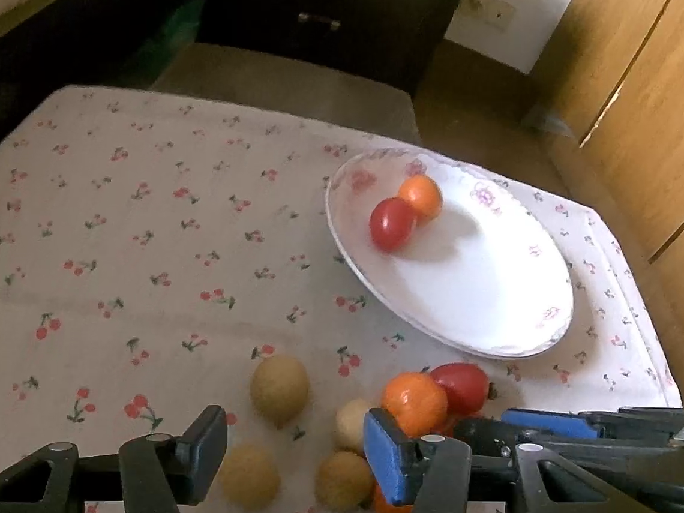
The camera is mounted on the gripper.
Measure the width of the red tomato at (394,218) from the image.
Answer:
Close to 2.9 cm.
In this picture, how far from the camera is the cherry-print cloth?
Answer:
Around 23.5 cm.
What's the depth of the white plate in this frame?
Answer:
Somewhere near 30.4 cm.
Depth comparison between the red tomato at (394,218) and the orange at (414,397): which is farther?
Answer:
The red tomato sits farther back.
